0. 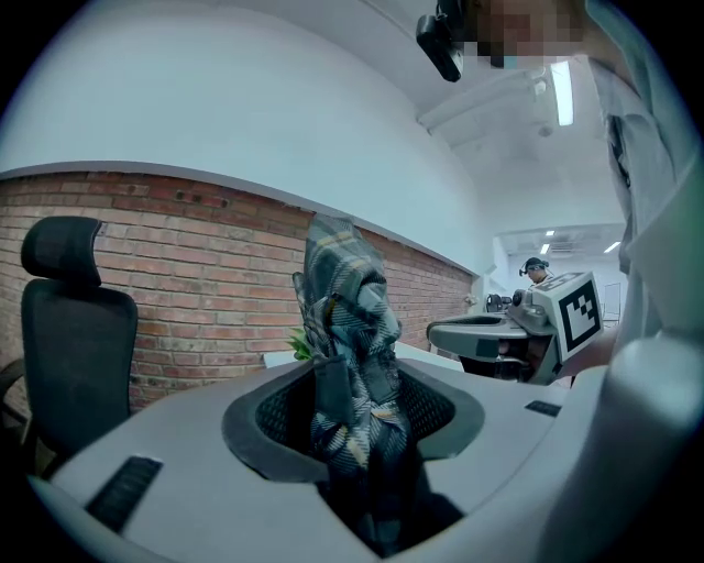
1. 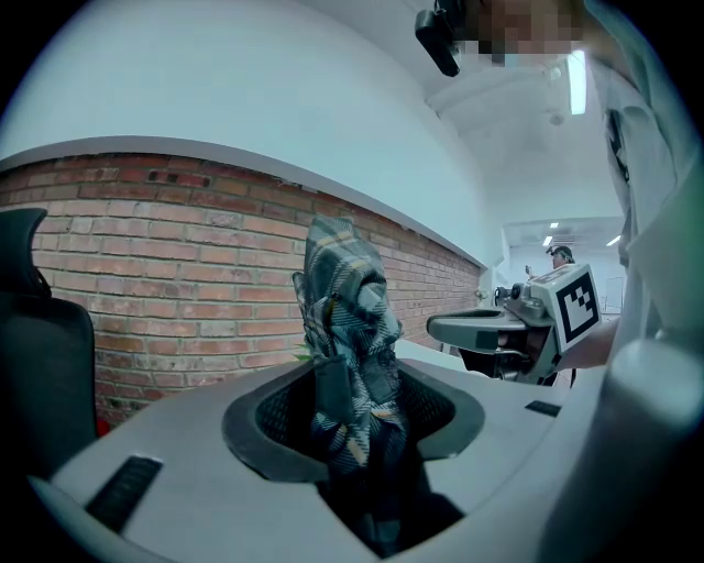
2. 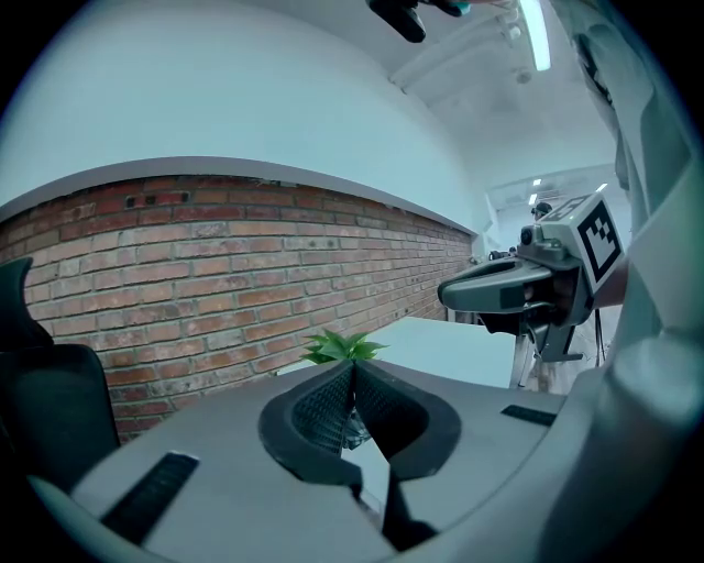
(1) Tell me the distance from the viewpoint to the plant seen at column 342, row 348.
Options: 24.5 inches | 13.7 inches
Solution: 13.7 inches
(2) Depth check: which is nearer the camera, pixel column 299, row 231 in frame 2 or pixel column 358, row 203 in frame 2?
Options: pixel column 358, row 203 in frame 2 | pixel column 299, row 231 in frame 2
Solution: pixel column 299, row 231 in frame 2
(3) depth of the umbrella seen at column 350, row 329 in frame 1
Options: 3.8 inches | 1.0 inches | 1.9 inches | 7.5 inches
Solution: 3.8 inches
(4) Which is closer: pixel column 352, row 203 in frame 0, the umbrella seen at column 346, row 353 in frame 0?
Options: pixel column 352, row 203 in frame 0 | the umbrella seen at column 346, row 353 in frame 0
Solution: the umbrella seen at column 346, row 353 in frame 0
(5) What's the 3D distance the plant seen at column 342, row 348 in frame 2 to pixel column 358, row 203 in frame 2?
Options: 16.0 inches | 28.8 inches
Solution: 28.8 inches
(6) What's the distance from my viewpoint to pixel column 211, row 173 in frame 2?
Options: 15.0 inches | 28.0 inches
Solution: 15.0 inches
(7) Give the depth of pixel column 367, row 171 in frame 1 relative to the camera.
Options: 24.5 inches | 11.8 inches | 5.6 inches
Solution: 24.5 inches
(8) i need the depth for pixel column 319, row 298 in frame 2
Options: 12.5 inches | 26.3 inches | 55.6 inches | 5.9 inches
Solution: 26.3 inches
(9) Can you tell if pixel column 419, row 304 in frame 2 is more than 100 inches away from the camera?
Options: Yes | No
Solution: No
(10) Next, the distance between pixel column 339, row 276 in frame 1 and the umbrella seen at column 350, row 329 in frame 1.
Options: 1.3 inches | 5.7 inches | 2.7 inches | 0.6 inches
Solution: 1.3 inches
